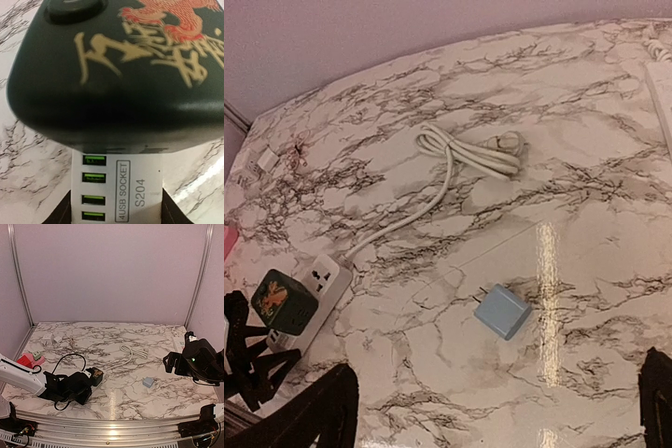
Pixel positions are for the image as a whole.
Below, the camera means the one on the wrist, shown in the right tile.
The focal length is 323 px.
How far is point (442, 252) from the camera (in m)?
0.38
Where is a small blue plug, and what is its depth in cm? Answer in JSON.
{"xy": [503, 311], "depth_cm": 30.6}
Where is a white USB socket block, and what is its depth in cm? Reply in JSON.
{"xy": [322, 278], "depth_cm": 38.4}
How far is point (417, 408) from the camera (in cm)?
30.7
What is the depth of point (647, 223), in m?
0.33
